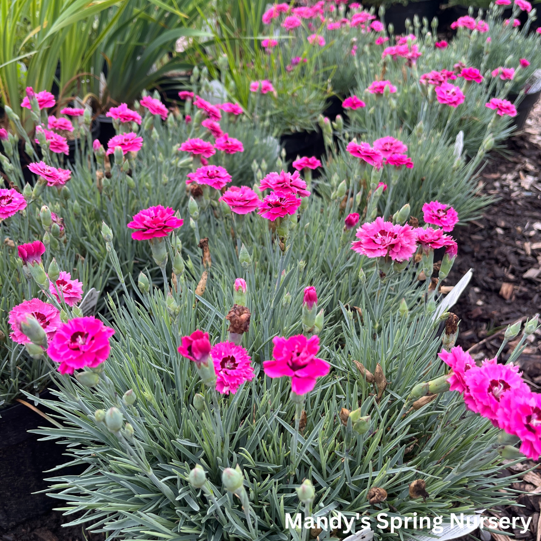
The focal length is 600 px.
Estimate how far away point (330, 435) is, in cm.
42.0
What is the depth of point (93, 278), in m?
0.563
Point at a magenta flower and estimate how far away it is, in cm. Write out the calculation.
Location: (80, 344)
Edge pixels: (51, 358), (112, 329)
Size in the image = √((112 − 51)² + (358 − 329)²) = 68 px
Physical size ≈ 3.7 cm
Depth = focal length × physical size / size in the image = 600 × 3.7 / 68 = 32.6 cm
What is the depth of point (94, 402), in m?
0.444
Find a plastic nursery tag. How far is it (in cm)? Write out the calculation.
Location: (453, 295)
Edge pixels: (433, 320), (473, 269)
Size in the image = √((473 − 433)² + (320 − 269)²) = 65 px
Physical size ≈ 5.2 cm
Depth = focal length × physical size / size in the image = 600 × 5.2 / 65 = 48.0 cm
